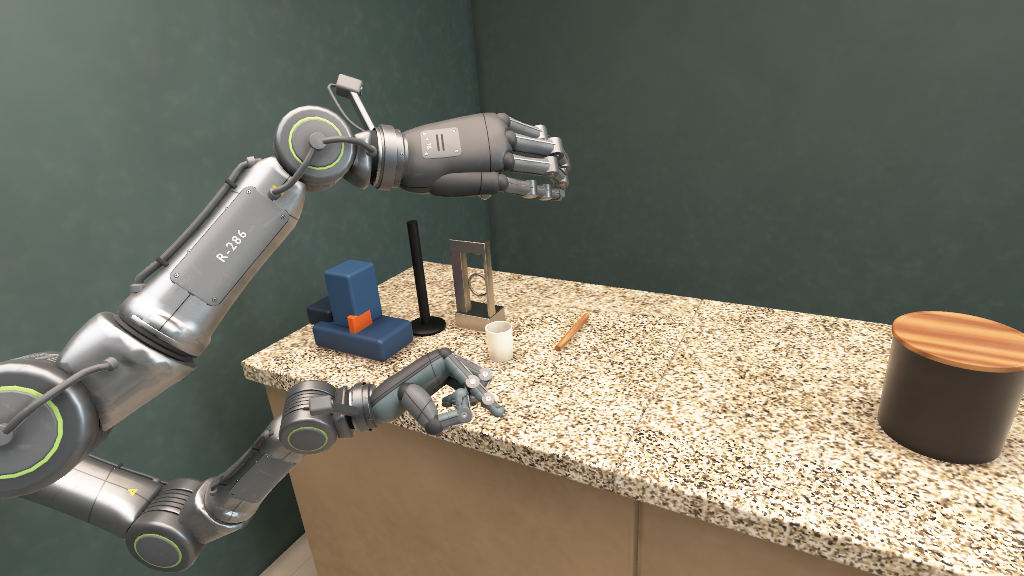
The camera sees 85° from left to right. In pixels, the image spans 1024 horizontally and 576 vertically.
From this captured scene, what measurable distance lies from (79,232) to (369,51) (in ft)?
3.628

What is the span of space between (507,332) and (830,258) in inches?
61.90

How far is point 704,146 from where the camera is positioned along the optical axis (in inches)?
87.79

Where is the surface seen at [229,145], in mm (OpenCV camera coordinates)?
(-783, -395, 1555)

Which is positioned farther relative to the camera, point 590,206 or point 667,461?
point 590,206

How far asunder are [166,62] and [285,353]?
77.5cm

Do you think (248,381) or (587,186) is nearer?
(248,381)

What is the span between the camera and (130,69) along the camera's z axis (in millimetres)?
1312

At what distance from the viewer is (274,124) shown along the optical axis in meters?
1.673

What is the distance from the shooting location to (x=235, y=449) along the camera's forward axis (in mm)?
1703

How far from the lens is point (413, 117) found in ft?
7.307

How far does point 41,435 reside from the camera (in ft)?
1.401

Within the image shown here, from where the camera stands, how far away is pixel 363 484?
134.7 centimetres

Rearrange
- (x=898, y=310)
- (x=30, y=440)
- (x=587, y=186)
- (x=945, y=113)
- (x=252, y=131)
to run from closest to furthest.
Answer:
(x=30, y=440) < (x=252, y=131) < (x=945, y=113) < (x=898, y=310) < (x=587, y=186)

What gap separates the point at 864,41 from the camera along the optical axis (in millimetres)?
1868

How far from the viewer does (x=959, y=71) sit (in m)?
1.783

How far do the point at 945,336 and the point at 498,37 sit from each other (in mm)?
2108

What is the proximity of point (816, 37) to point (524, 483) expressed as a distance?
1.814m

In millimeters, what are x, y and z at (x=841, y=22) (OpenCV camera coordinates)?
(1103, -889, 1878)

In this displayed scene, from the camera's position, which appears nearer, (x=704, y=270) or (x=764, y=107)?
(x=764, y=107)

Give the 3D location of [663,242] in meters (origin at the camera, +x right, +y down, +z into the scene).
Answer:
(0.664, -0.199, 2.459)

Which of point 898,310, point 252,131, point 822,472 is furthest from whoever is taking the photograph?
point 898,310

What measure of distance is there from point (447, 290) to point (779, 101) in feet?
4.636
